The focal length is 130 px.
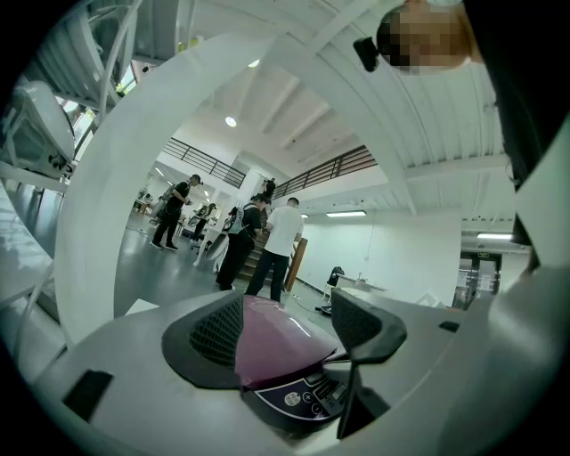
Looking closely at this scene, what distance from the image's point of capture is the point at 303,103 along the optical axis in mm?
4234

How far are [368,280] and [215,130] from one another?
8254 millimetres

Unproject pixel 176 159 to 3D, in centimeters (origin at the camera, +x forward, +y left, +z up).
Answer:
(442.1, 478.2, 285.1)

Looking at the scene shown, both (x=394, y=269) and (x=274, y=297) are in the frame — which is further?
(x=394, y=269)

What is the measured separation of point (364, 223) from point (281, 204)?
9.683ft

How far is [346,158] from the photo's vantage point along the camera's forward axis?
3088 millimetres

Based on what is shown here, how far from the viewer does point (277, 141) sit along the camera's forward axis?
22.205 feet

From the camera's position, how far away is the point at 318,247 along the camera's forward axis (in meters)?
4.333

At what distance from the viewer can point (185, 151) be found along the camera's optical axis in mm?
4695

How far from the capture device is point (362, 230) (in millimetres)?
3288

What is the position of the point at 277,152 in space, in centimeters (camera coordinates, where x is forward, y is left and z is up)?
(695.0, 60.2, 412.3)

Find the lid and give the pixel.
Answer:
(267,331)

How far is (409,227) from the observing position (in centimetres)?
229.7

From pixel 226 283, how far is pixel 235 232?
2.509ft

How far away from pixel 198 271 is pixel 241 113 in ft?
23.498

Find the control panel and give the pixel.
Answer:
(297, 398)

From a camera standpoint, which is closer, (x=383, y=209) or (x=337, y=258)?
(x=383, y=209)

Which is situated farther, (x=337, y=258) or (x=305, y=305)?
(x=337, y=258)

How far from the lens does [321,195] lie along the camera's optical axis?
3173 mm
